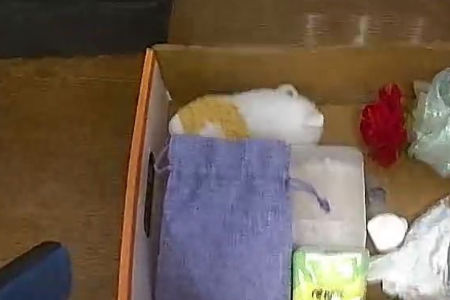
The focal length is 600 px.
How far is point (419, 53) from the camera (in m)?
0.472
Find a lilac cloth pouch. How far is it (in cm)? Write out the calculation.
Pixel: (223, 273)
Edge pixels: (160, 232), (291, 234)
Size in the image = sqrt((291 - 160)^2 + (234 - 232)^2) = 131 px
True size: about 8.9 cm
Depth = focal length * true size / size in the image = 600 * 8.9 / 131 = 40.8 cm
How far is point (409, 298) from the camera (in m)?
0.401
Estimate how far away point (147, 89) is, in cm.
44.0
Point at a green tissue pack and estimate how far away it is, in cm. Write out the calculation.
Pixel: (330, 281)
Edge pixels: (291, 288), (366, 289)
Size in the image = sqrt((366 - 291)^2 + (289 - 288)^2) = 75 px
True size: about 5.0 cm
Depth = focal length * true size / size in the image = 600 * 5.0 / 75 = 40.0 cm
